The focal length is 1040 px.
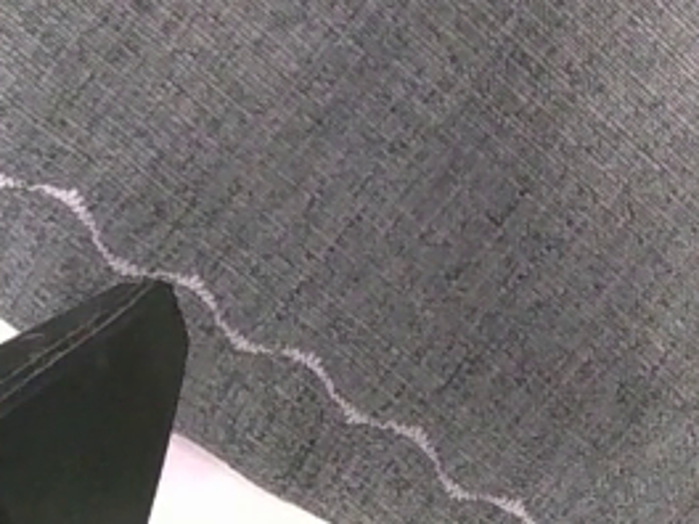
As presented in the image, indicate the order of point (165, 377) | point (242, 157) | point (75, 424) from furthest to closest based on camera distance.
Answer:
point (242, 157), point (165, 377), point (75, 424)

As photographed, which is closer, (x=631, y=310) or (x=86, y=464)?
(x=86, y=464)

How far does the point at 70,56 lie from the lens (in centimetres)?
16.0

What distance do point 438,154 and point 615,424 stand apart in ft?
0.189

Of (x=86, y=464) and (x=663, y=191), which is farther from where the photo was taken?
(x=663, y=191)

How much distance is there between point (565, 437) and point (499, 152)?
5.2cm

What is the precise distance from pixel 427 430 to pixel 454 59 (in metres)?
0.064

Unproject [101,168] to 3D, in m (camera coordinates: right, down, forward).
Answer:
(-0.038, -0.015, 0.165)

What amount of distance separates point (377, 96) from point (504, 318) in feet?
0.144

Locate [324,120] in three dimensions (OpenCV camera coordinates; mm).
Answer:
(-4, -23, 163)

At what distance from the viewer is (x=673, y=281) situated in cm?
16.9

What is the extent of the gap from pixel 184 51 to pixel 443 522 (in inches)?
3.62

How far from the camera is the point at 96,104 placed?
163 millimetres

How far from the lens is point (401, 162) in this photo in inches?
6.43

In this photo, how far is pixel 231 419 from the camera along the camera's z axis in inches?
6.89

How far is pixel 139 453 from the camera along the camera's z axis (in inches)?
5.28

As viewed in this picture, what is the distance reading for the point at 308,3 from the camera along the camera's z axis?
6.23 inches

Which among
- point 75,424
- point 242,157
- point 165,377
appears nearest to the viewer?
point 75,424

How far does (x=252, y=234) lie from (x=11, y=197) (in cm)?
3.8

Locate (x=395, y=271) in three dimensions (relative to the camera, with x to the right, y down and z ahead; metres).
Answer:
(0.008, 0.002, 0.170)

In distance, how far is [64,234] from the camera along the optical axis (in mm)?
167

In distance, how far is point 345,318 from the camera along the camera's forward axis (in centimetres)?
17.2
